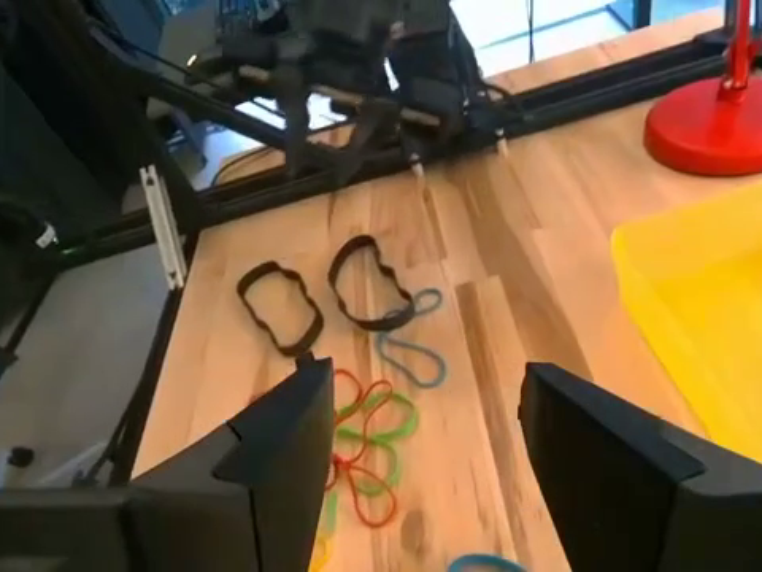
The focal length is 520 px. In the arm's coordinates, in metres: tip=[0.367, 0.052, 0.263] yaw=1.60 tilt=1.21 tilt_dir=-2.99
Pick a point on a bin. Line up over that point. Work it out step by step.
Bin: at (756, 320)
Going straight down, the gripper lands: below the picture
Offset right in the picture ≈ 0.195 m
Offset up in the picture ≈ 0.197 m
Picture right, in the arm's axes = (cos(yaw), sin(yaw)) = (cos(1.60), sin(1.60)) = (-0.029, 1.000)
Picture up, in the arm's axes = (-sin(yaw), cos(yaw)) = (-1.000, -0.029)
Move = offset right · picture right + offset up · picture up = 0.195 · (-0.029, 1.000) + 0.197 · (-1.000, -0.029) = (-0.203, 0.189) m
Target = tip + move = (0.367, 0.052) + (-0.203, 0.189) = (0.164, 0.241) m
Length of the move = √((-0.203)² + 0.189²) = 0.277 m
Lined up before moving (within 0.02 m)? 0.277 ≥ 0.02, so no
